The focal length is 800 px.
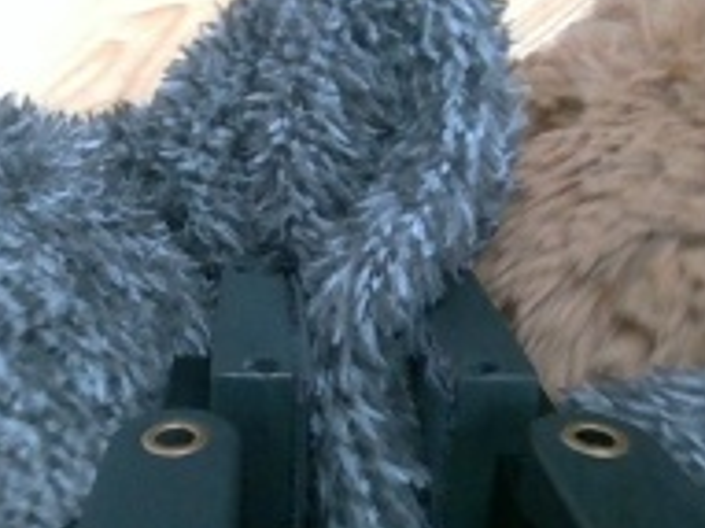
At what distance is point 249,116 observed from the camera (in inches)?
4.86

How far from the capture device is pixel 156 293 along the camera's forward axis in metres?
0.131

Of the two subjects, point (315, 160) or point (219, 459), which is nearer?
point (219, 459)

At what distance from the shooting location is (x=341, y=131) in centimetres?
11.5

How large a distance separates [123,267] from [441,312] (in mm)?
63

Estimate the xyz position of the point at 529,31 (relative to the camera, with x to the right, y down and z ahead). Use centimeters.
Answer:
(5.7, -7.6, 27.6)

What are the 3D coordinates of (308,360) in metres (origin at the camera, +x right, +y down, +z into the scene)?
(-0.005, 0.011, 0.093)

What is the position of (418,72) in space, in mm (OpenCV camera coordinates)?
(9, -26, 112)

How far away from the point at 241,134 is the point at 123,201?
0.033m

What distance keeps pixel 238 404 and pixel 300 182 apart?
4.0cm

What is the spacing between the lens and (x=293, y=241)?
4.37 inches

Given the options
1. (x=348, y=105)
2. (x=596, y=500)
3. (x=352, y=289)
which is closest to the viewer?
(x=596, y=500)

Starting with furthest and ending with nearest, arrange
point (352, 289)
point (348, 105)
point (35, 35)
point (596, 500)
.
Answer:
1. point (35, 35)
2. point (348, 105)
3. point (352, 289)
4. point (596, 500)

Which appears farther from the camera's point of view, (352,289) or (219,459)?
(352,289)

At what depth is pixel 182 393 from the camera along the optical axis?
0.093m

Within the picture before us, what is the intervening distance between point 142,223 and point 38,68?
12.8cm

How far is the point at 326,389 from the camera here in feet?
0.299

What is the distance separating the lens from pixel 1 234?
0.458ft

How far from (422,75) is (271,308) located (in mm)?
38

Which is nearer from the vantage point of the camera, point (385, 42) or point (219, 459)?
point (219, 459)

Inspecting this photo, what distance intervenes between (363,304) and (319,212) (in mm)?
21

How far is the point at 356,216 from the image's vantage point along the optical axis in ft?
0.344

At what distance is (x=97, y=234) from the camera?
0.461ft
